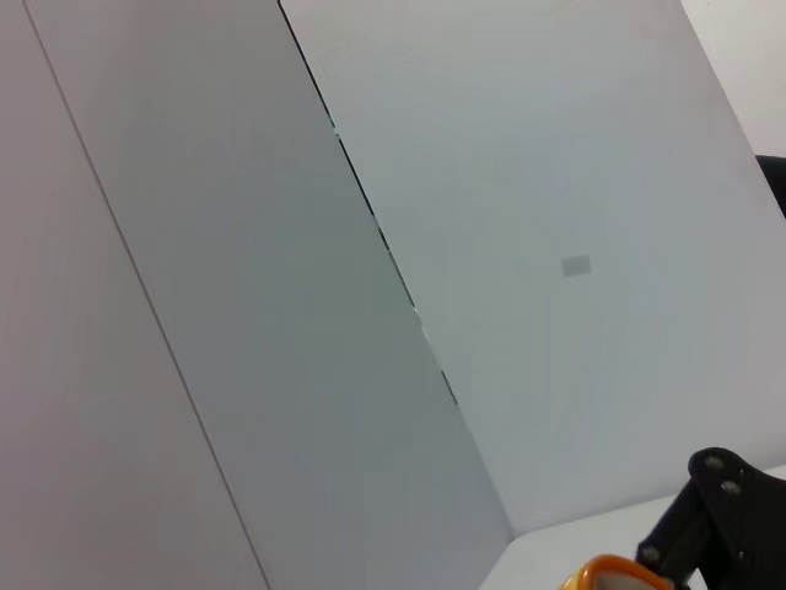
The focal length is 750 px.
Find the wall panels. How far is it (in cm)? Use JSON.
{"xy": [405, 246], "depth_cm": 93.8}
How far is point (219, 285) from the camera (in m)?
0.66
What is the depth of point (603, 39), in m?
0.80
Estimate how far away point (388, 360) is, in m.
0.85
